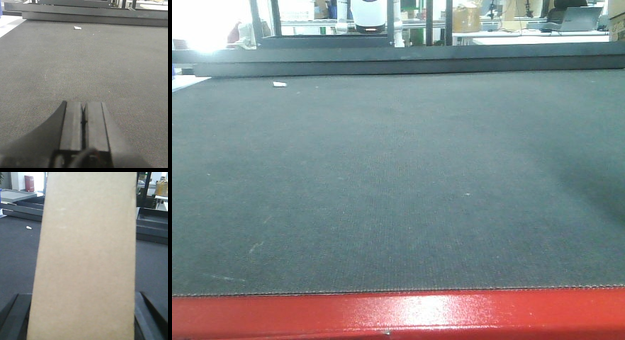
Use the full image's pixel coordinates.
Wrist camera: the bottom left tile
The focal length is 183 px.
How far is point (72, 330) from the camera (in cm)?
8.1
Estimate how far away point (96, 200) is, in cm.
8.9
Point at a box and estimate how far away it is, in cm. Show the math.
Location: (85, 265)
Opposite edges: (36, 260), (135, 261)
Apparent span = √((135 − 36)² + (261 − 260)²) = 99 px
Actual span ≈ 4.6 cm
Depth = focal length × actual span ÷ apparent span = 183 × 4.6 ÷ 99 = 8.5 cm
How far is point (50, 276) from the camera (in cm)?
8.5
